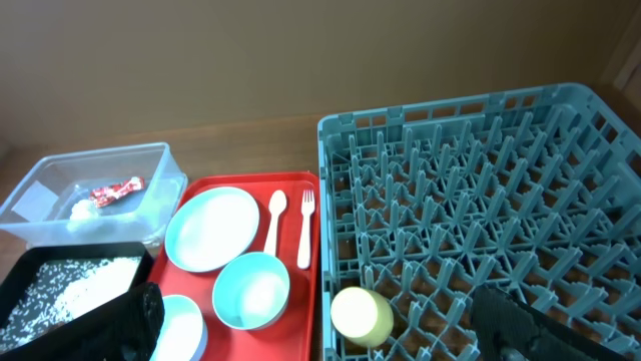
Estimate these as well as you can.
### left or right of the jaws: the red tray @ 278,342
Left

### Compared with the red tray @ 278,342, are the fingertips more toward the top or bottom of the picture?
Top

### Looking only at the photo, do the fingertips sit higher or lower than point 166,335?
Higher

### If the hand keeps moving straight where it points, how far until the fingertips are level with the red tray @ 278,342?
25.9 cm

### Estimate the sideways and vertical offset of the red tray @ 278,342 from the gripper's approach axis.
Left: 5.8 cm and down: 34.1 cm

